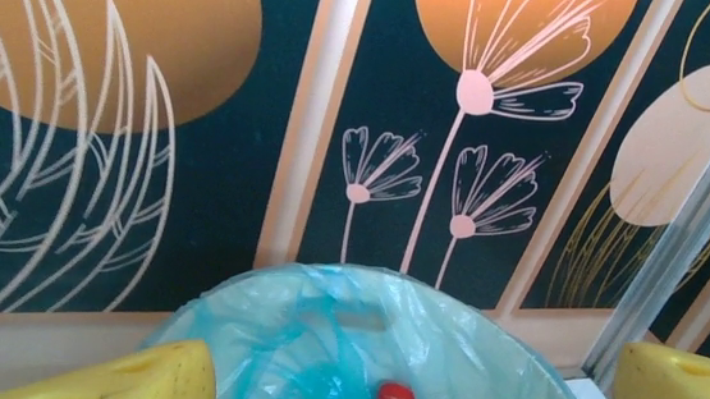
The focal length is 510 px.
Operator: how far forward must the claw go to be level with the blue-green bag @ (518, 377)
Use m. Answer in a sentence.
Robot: In the pointing direction, the distance still to close between the jaws and the blue-green bag @ (518, 377) is 0.185 metres.
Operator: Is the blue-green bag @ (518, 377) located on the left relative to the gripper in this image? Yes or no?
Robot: no
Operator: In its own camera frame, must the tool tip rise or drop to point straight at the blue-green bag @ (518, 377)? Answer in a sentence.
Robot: To line up on the blue-green bag @ (518, 377), the camera view shows the gripper should go down.
